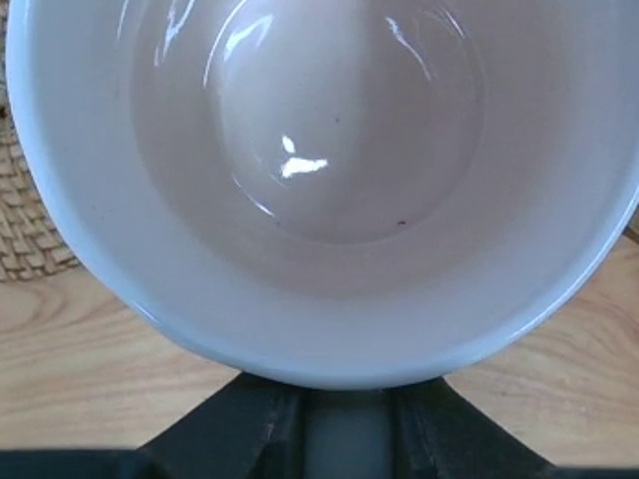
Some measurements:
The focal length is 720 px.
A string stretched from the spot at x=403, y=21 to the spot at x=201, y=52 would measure 0.037 m.
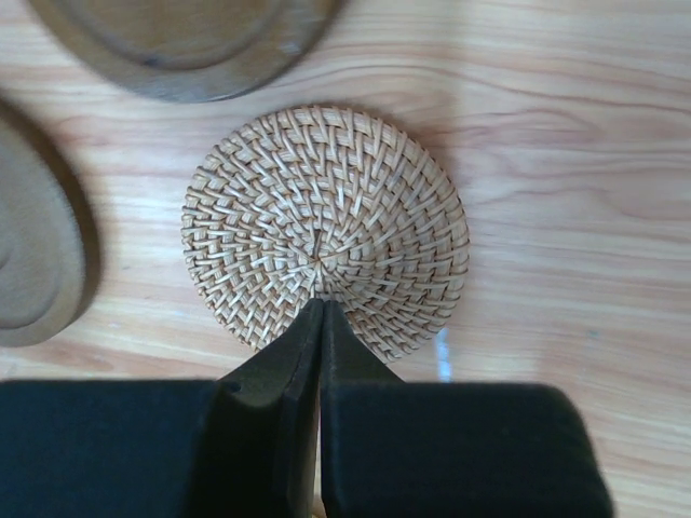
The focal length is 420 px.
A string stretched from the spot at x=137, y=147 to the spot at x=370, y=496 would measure 0.149 m.
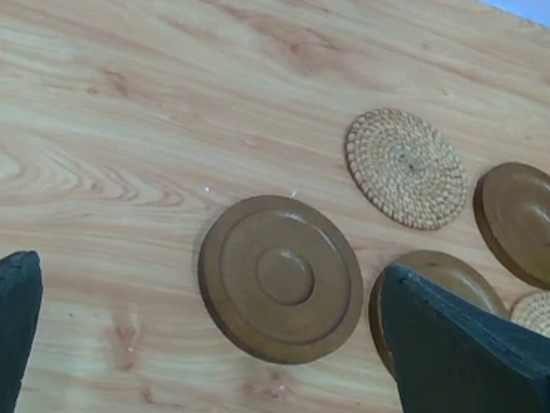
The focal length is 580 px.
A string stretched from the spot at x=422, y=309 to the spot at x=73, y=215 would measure 0.263 m.
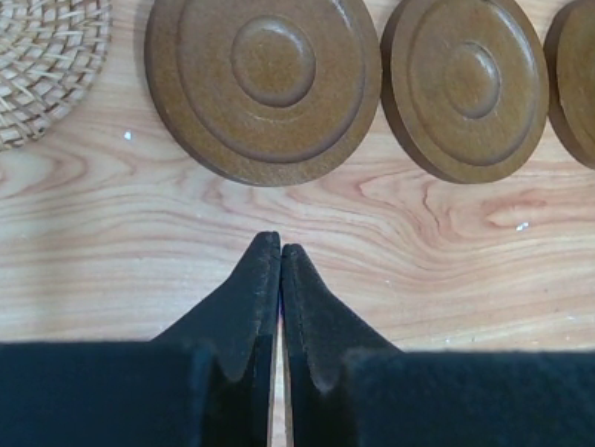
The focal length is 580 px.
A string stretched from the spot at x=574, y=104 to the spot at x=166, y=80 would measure 0.243 m.
